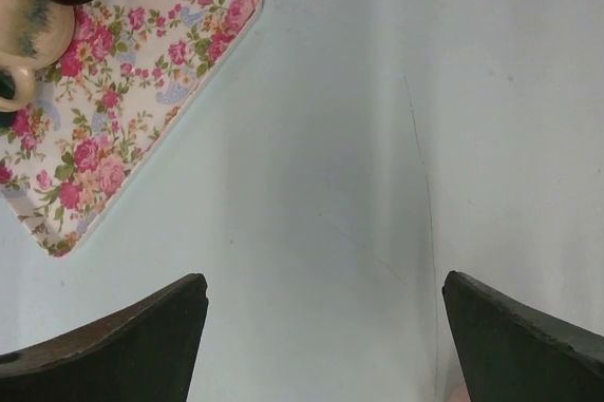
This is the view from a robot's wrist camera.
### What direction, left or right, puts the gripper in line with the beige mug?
Left.

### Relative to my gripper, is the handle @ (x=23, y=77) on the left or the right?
Left.

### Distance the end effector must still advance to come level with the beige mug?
23.9 centimeters.

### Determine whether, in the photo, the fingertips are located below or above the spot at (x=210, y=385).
Above.

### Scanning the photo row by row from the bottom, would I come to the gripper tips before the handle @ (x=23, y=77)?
Yes.

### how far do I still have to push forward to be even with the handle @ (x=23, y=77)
23.7 centimeters.

